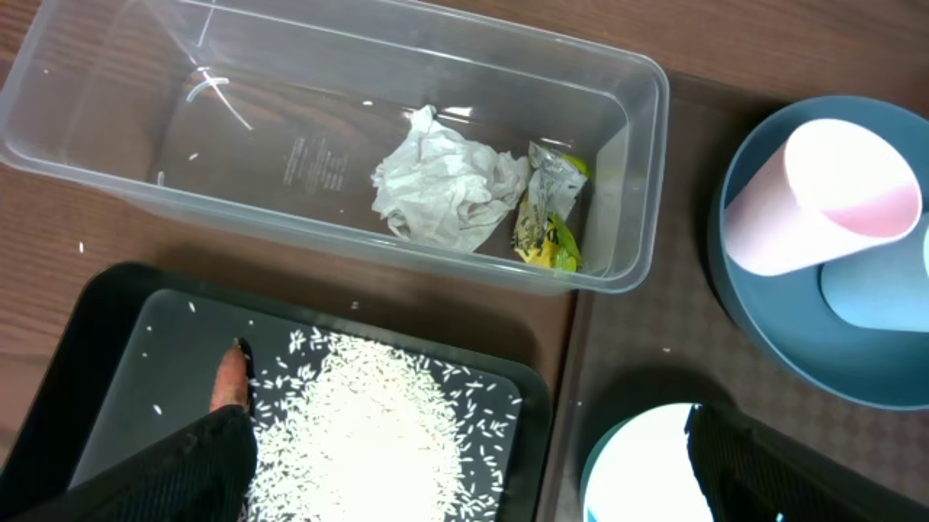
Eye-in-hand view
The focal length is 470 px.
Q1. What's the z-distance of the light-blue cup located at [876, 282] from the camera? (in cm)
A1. 28.2 cm.

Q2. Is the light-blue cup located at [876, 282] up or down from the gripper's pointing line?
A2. Down.

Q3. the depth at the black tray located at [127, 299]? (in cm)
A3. 28.5 cm.

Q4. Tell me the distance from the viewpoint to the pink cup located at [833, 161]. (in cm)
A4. 26.8 cm.

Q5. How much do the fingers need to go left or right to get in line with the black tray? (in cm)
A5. Left: 20.8 cm.

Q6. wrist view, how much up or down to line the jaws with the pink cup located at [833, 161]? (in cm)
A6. Up: 0.6 cm.

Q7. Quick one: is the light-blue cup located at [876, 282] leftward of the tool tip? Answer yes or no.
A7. No.

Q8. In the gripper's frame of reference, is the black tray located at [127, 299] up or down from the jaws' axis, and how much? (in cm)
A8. Down: 7.4 cm.

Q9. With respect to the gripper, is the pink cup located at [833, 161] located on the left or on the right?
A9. Right.

